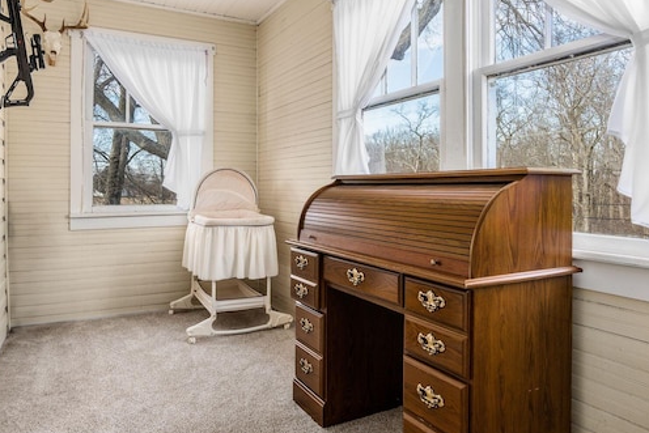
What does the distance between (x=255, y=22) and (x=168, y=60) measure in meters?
0.99

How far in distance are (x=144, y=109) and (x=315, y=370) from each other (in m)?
3.11

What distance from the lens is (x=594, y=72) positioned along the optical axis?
72.2 inches

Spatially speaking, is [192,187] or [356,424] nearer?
[356,424]

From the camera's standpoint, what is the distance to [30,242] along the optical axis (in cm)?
397

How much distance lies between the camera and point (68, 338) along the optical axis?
3661mm

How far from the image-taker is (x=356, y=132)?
315cm

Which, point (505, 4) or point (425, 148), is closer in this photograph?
point (505, 4)

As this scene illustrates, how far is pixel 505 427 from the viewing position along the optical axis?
159cm

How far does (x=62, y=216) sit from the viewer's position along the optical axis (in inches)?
161

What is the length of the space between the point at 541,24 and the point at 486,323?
1.35m

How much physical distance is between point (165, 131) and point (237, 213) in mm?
1156

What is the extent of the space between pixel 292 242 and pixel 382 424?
1.02 m

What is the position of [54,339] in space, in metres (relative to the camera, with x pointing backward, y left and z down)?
(-3.63, 2.05, 0.93)

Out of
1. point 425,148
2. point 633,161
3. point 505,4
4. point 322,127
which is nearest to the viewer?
point 633,161

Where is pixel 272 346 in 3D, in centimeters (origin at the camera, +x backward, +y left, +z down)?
(-347, 38, 94)

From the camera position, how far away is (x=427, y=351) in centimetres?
169

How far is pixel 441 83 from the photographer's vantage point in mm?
2531

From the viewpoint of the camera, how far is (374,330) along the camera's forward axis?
2.49 m

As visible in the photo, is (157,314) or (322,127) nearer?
(322,127)

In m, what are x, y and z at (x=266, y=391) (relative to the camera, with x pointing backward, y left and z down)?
(-2.72, 0.33, 0.99)

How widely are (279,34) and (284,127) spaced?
0.86m

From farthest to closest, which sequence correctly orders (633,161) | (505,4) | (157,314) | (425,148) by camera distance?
1. (157,314)
2. (425,148)
3. (505,4)
4. (633,161)
